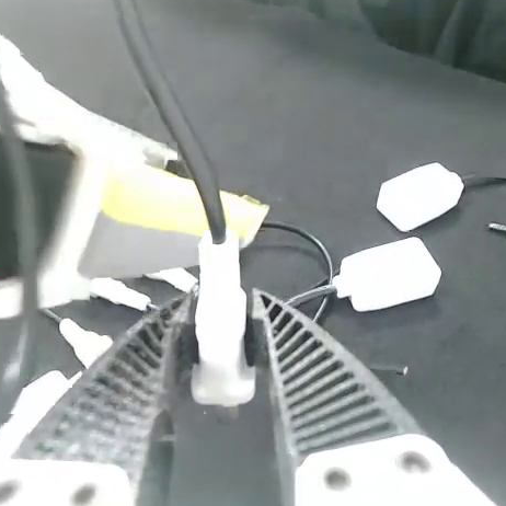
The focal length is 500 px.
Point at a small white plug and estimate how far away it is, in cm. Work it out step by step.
Position in the image: (380, 277)
Edges: (336, 290), (435, 262)
Span in the image = √((435 - 336)² + (290 - 262)²) = 103 px
True span ≈ 5.6 cm
Distance from the camera = focal length × true span / span in the image = 500 × 5.6 / 103 = 27.2 cm
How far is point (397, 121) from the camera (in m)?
0.389
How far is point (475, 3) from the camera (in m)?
0.411
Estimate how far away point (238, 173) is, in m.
0.356
